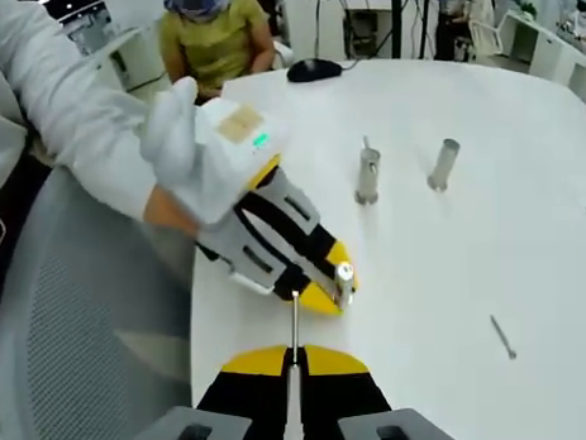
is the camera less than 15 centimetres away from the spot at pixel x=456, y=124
no

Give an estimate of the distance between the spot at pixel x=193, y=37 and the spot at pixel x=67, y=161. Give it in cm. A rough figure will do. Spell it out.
eighty-three centimetres

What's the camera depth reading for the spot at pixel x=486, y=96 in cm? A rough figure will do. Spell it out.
forty-one centimetres

